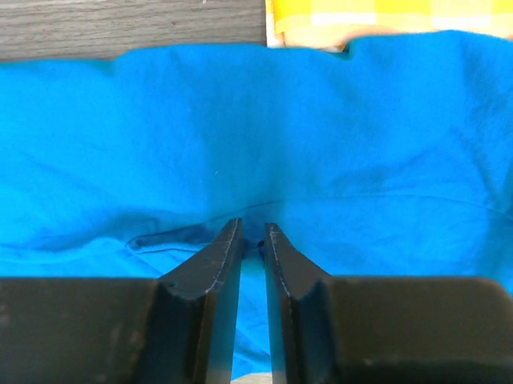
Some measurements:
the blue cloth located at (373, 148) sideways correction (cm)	right 5.6
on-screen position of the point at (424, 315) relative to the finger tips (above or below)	below
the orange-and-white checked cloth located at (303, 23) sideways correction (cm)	right 2.2
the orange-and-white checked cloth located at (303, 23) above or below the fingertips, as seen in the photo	above
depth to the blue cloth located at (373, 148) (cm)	14.5
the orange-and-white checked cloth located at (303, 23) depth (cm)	13.4
